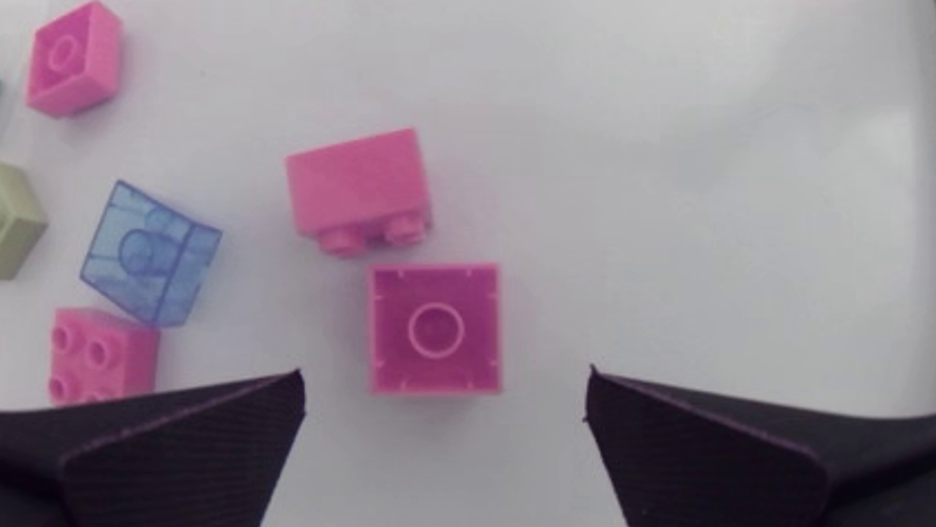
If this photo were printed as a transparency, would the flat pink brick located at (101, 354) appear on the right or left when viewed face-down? right
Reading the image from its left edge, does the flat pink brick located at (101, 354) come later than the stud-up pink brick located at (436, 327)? no
